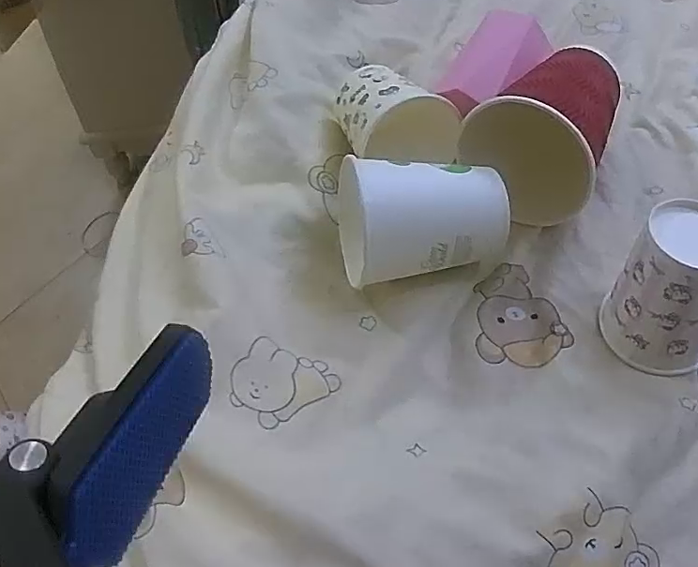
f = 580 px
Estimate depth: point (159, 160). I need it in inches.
~14.6in
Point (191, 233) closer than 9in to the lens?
no
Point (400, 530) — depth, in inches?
~8.3in
